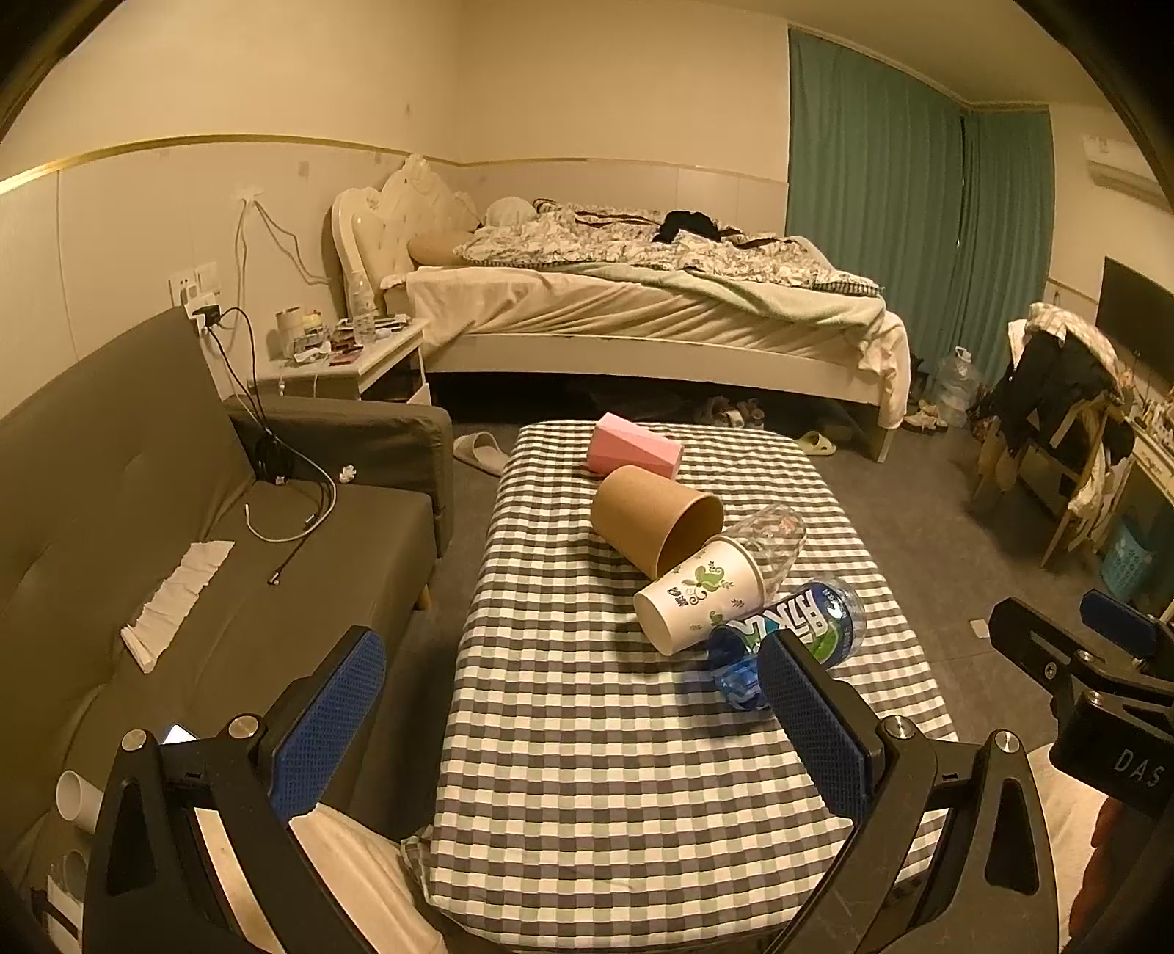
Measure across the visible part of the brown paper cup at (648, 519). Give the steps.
Real size ≈ 7.7 cm
Opposite edges: (620, 553), (679, 483)
Size in the image = sqrt((679 - 620)^2 + (553 - 483)^2) = 92 px
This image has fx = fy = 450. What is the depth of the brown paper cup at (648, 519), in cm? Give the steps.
Depth = focal length * real size / size in the image = 450 * 7.7 / 92 = 37.7 cm
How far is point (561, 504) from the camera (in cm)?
46.9
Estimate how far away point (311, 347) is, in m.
1.02
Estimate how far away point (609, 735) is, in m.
0.27
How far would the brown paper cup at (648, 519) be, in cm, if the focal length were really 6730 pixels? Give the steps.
Depth = focal length * real size / size in the image = 6730 * 7.7 / 92 = 563.3 cm
